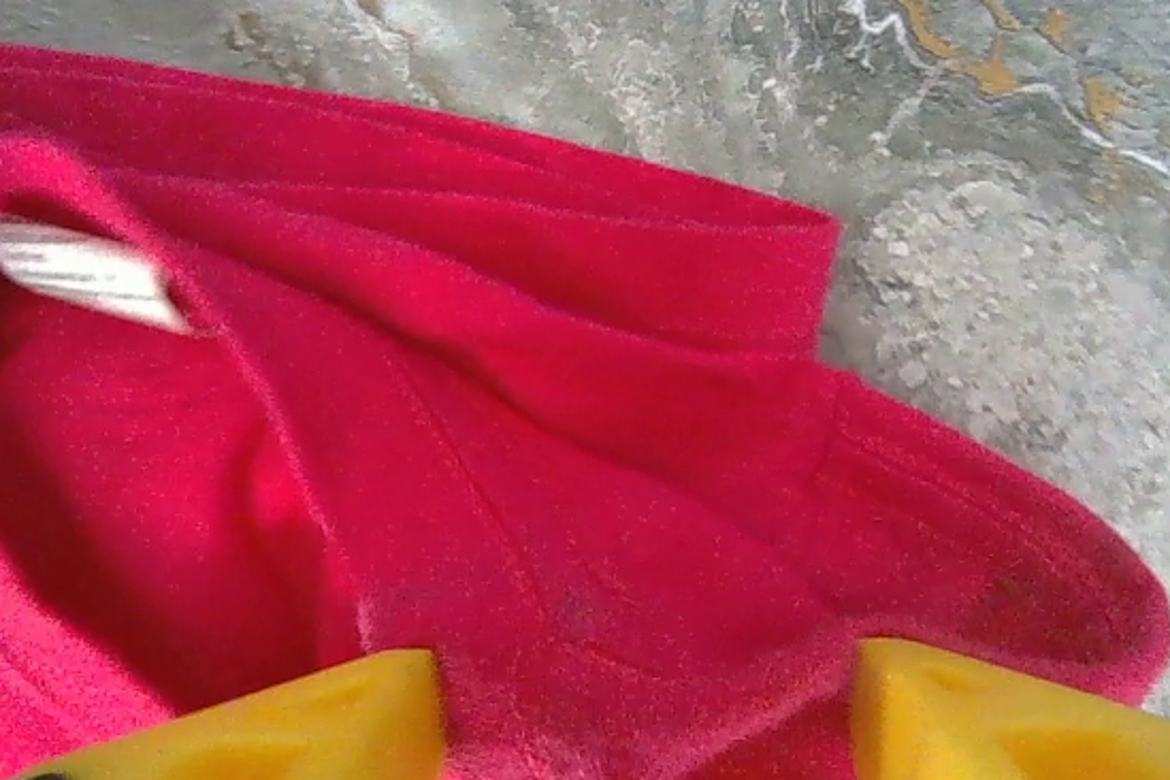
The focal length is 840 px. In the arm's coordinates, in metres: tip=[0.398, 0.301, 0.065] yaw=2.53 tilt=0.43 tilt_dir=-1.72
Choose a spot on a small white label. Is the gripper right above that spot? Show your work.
Small white label: at (82, 267)
Where the gripper would land: (647, 684)
Offset right in the image ≈ -0.080 m
Offset up in the image ≈ 0.050 m
Image right, in the arm's axes = (cos(yaw), sin(yaw)) = (cos(2.53), sin(2.53)) = (-0.819, 0.574)
Image up, in the arm's axes = (-sin(yaw), cos(yaw)) = (-0.574, -0.819)
Move = offset right × image right + offset up × image up = -0.080 × (-0.819, 0.574) + 0.050 × (-0.574, -0.819) = (0.037, -0.087) m
Target = tip + move = (0.398, 0.301) + (0.037, -0.087) = (0.435, 0.214) m
Length of the move = √(0.037² + (-0.087)²) = 0.095 m
Lined up (within 0.02 m)? 0.095 ≥ 0.02, so no
